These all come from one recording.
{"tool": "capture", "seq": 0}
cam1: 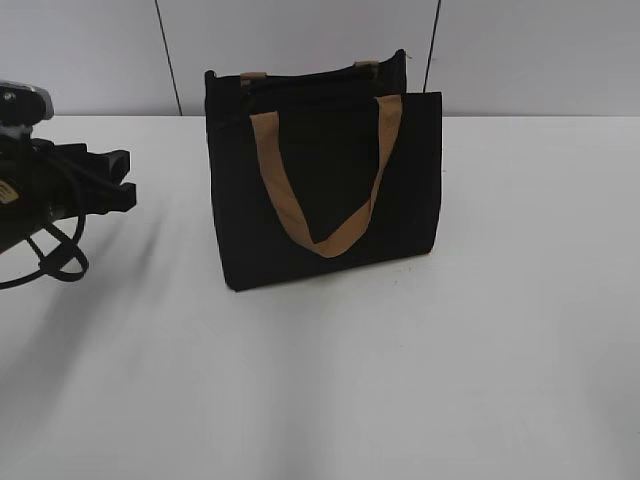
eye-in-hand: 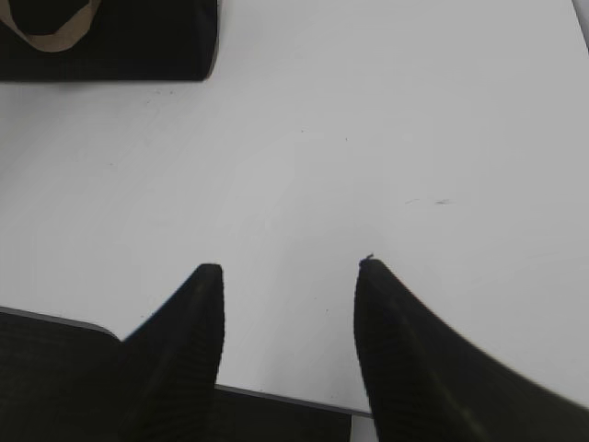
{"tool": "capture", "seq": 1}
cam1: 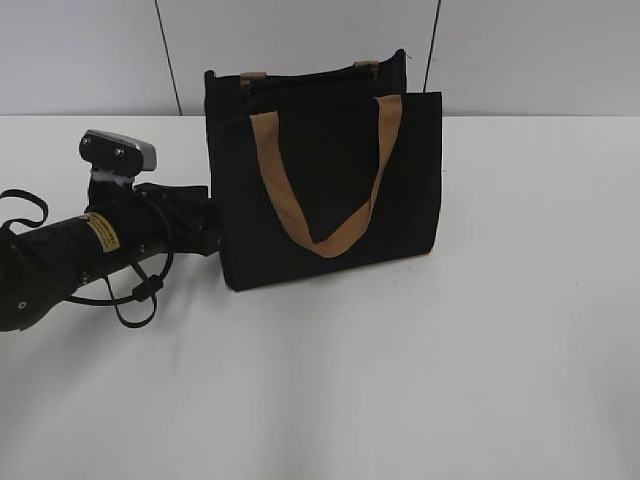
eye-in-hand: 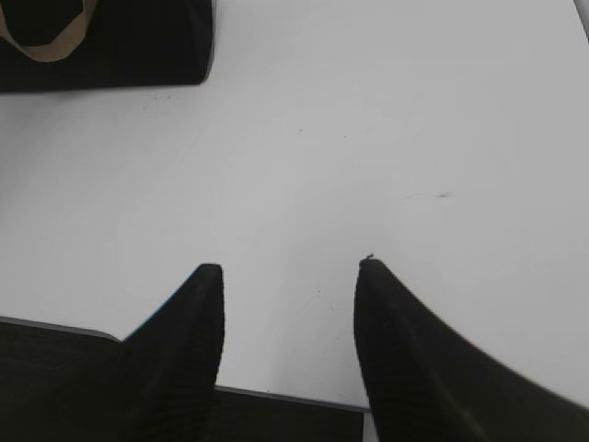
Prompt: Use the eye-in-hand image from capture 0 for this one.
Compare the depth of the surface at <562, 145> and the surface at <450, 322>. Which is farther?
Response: The surface at <562, 145>.

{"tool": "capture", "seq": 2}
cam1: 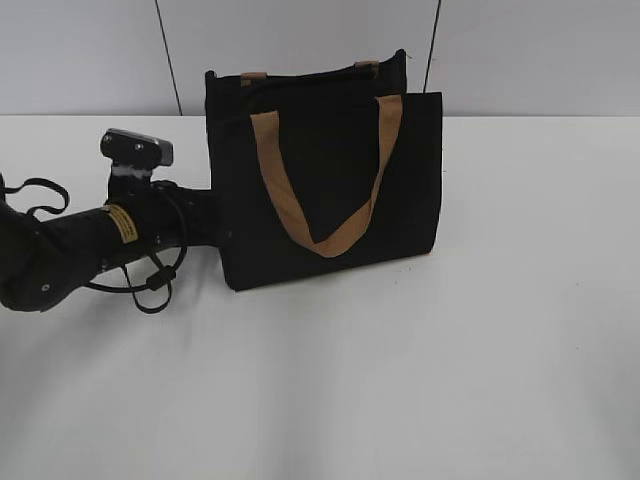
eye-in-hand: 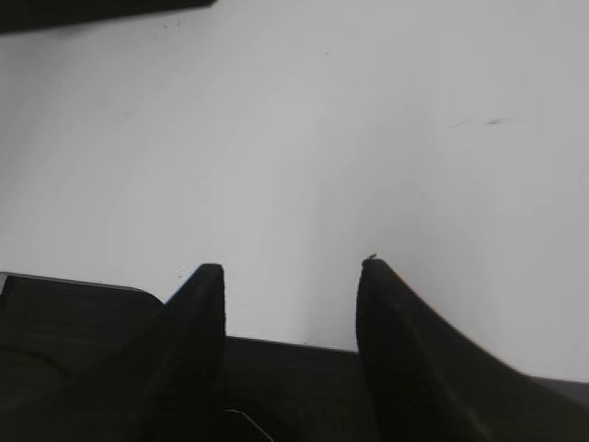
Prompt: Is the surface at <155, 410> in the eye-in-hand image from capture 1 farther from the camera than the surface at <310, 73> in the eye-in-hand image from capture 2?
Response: No.

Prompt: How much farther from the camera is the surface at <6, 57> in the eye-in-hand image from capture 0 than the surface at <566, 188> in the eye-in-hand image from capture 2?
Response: 0.101 m.

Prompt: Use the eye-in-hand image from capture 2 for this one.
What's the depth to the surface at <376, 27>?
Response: ~0.380 m.

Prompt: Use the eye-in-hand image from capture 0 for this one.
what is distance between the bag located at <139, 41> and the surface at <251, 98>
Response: ~0.113 m.

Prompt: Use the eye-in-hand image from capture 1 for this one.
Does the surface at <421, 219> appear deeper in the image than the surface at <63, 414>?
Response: Yes.

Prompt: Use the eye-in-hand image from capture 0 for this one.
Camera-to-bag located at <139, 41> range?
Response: ~0.418 m.

